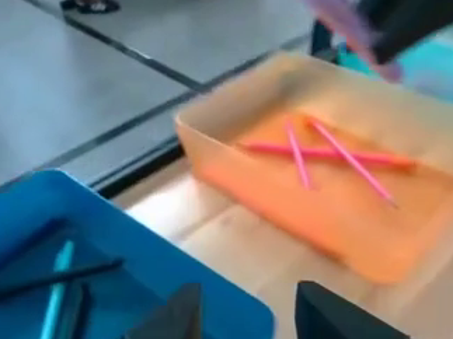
State the lateral offset of the light blue stick near [63, 258] with respect to the gripper tips. Roughly is fine.
left: 6 in
find the forward offset of the light blue stick near [63, 258] from the fingertips along the tool axis
Roughly is fine.
11 in
